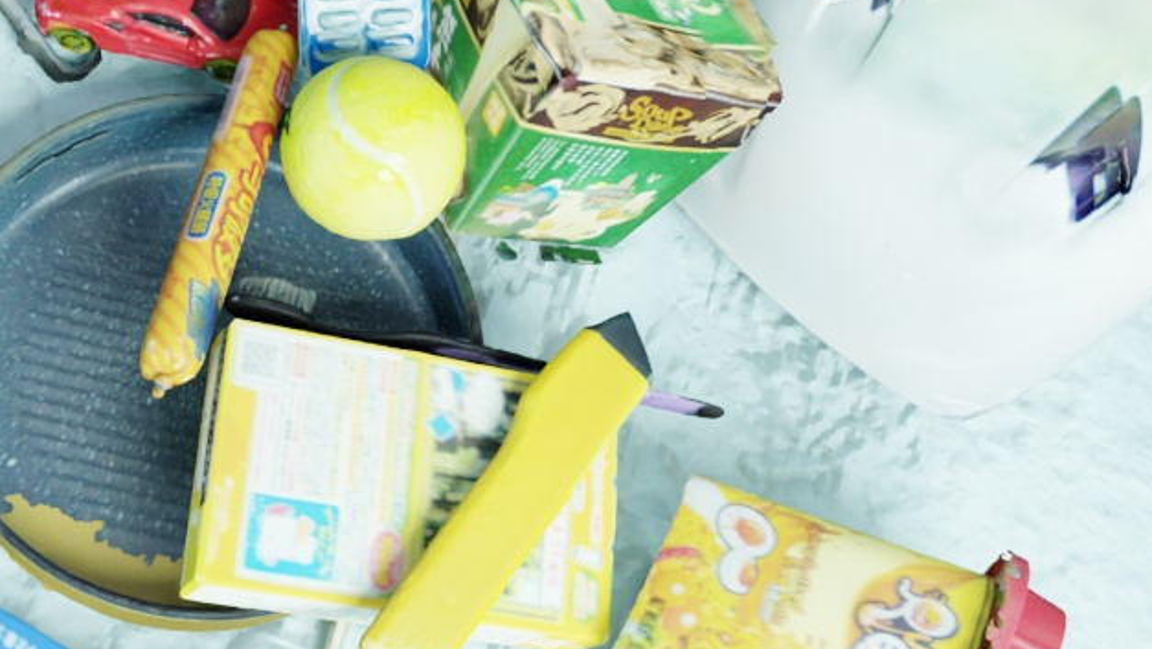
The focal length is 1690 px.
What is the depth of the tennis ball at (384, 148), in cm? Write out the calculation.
Endpoints: (279, 148), (466, 148)
Real size: about 6.6 cm
Size in pixels = 466 - 279 = 187 px
Depth = focal length * real size / size in pixels = 1690 * 6.6 / 187 = 59.6 cm
